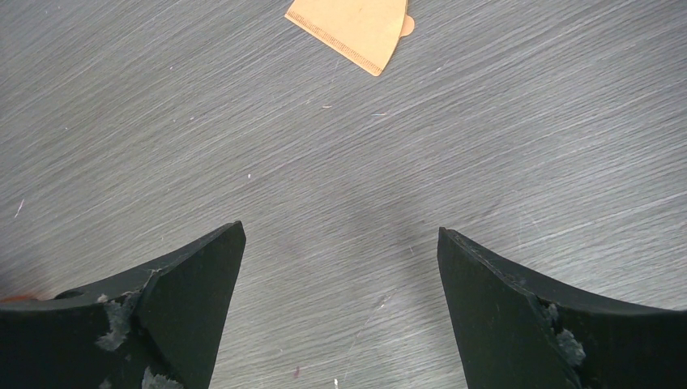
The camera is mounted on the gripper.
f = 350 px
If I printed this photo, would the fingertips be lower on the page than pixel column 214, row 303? no
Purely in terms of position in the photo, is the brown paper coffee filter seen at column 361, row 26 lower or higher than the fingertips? higher
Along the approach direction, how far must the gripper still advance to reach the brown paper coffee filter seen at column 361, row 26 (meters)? 0.229 meters
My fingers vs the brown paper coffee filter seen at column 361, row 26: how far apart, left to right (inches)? right by 0.7 inches
